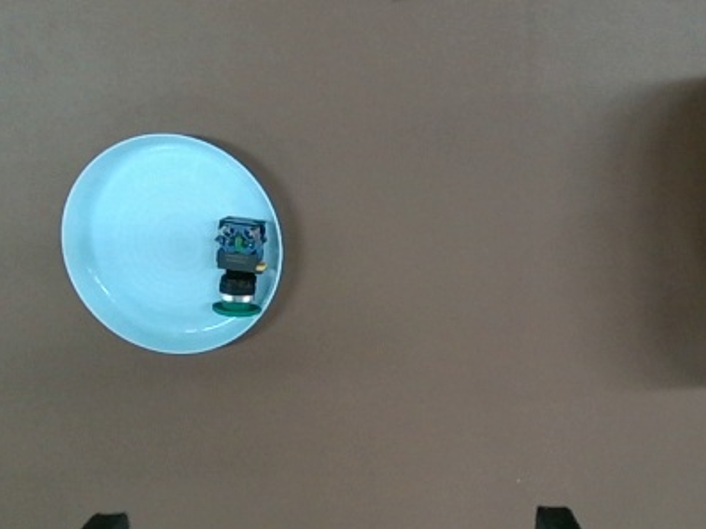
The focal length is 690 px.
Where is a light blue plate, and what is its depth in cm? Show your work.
Position in the image: (145, 206)
Edges: (172, 135), (172, 352)
Span in the image = 352 - 135 = 217 px
Actual span ≈ 18.4 cm
Depth = focal length · actual span / span in the image = 690 · 18.4 / 217 = 58.5 cm
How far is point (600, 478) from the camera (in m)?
0.606
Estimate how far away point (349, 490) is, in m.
0.625
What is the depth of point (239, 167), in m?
0.545
